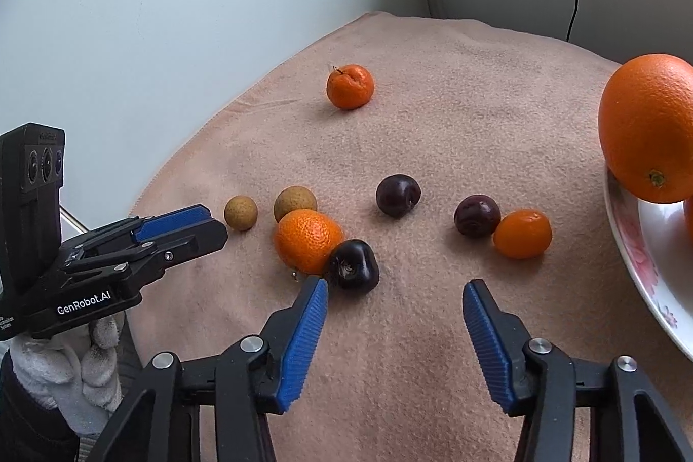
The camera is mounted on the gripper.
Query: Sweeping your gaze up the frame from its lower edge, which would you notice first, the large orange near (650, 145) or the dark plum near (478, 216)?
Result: the dark plum
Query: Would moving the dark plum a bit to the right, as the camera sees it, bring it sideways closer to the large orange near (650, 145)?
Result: yes
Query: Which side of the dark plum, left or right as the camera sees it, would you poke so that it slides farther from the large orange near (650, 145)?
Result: right
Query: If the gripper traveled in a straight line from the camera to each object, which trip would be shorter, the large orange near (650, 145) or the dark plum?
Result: the large orange
